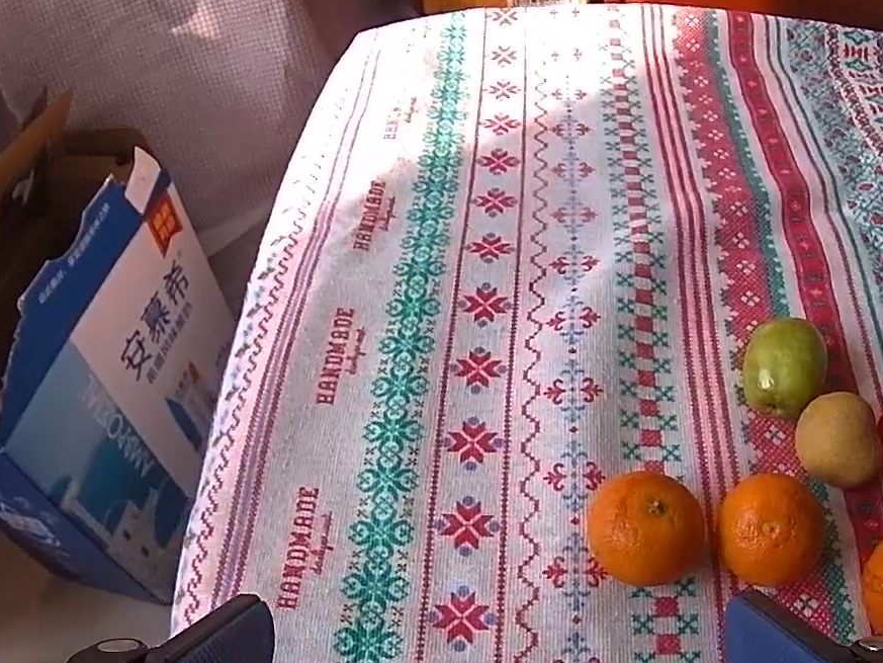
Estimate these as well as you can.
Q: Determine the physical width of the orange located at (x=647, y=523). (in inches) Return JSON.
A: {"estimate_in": 1.3}
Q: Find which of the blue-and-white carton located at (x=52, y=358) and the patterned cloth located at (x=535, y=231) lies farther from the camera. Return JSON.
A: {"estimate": "blue-and-white carton"}
